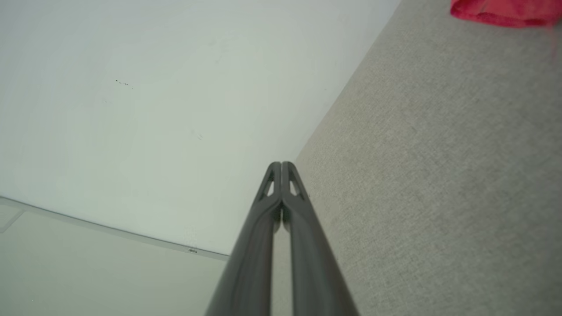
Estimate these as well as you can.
sensor-to-spot at (x=67, y=101) distance = 63.5 centimeters
the spot at (x=213, y=114) observed depth = 64.8 centimeters
lens-to-spot at (x=323, y=138) distance = 36.8 centimeters
distance between the spot at (x=67, y=101) and the spot at (x=323, y=138) = 78.9 centimeters
the spot at (x=139, y=23) distance from viewpoint = 51.4 centimeters
nearer item, the spot at (x=106, y=99) vs the spot at (x=367, y=199) = the spot at (x=367, y=199)
the spot at (x=386, y=202) camera depth = 19.3 centimeters
3D dist the spot at (x=386, y=202) to the spot at (x=213, y=114) = 56.8 centimeters
